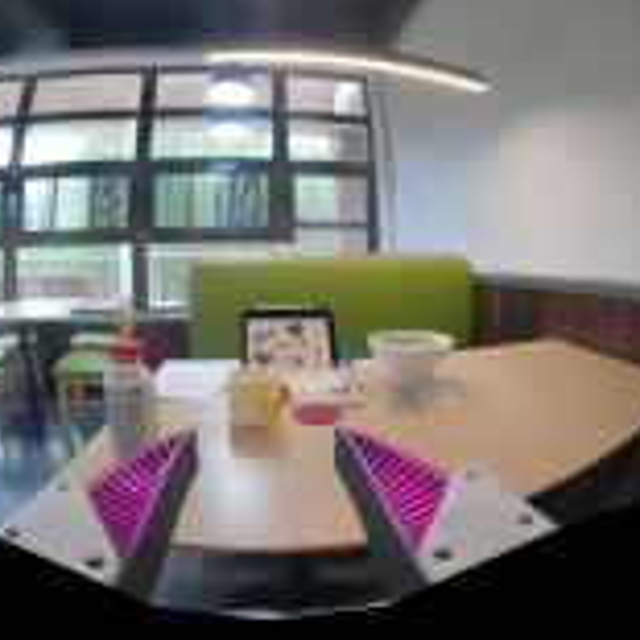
Which is further off, the white bowl at pixel (410, 361) or the surface at (373, 266)?
The surface at (373, 266)
How far is the surface at (14, 51) from the small yellowish cup at pixel (253, 398)? Round it.
13 feet
Figure out whether the green bench at pixel (336, 291) or the long wooden table at pixel (509, 410) is nearer the camera.
The long wooden table
How far off is the surface at (373, 291) from whoever took this picture? Round it.
5 feet
Which of these two is further from the camera: the small yellowish cup at pixel (253, 398), the surface at (14, 51)?
The surface at (14, 51)
When you look at this picture and think about how far things are from the camera, which would you say is nearer, the surface at (489, 109) or the surface at (130, 47)?
The surface at (489, 109)
Distance of the surface at (464, 377) from the lens? Round it.
3 feet
From where this photo was taken, how far away is the surface at (419, 134)? Round it.
8 feet
